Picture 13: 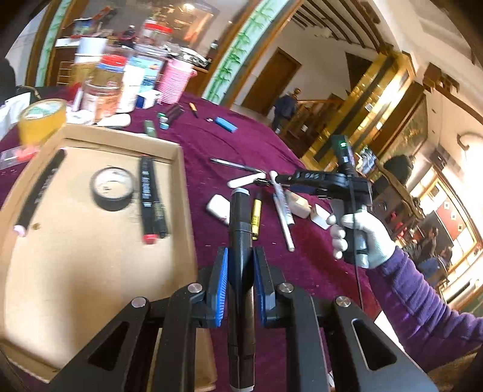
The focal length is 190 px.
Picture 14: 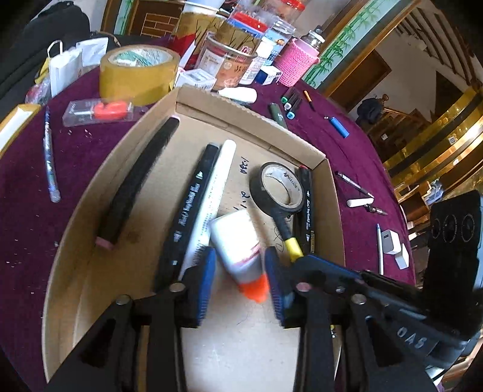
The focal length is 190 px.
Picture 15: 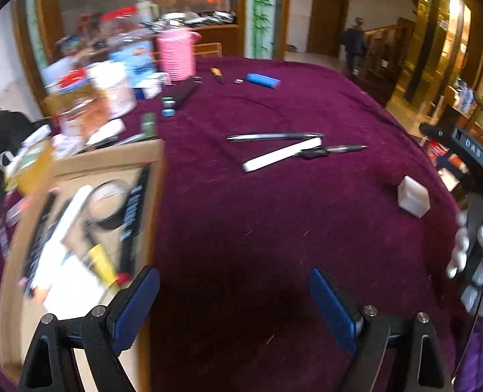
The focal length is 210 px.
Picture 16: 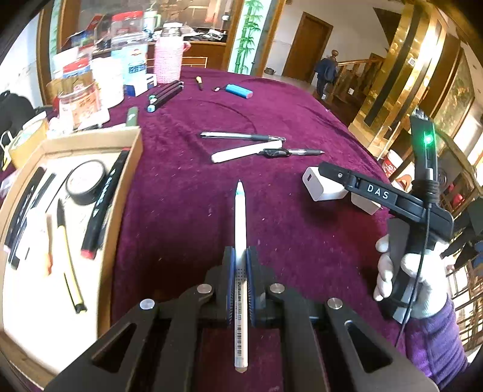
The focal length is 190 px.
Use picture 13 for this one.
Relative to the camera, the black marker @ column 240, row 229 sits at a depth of 12 cm.
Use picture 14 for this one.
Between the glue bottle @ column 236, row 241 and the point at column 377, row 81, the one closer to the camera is the glue bottle @ column 236, row 241.
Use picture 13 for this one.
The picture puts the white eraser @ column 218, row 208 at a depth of 25 cm.
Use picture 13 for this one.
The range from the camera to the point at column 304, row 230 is 37 cm.
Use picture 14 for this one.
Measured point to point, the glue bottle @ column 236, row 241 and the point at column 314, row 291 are 6 cm apart.
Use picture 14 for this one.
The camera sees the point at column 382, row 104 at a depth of 214 cm.
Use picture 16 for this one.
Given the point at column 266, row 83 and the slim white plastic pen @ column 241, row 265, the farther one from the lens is the point at column 266, row 83.
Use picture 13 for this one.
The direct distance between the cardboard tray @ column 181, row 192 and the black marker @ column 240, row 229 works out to 11 cm.
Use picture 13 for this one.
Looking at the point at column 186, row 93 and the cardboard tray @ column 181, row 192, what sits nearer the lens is the cardboard tray @ column 181, row 192.
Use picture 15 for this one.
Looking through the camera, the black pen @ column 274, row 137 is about 29 cm away.
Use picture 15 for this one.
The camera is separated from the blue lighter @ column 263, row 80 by 43 cm.
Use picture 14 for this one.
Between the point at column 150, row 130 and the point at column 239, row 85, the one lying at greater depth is the point at column 239, row 85.
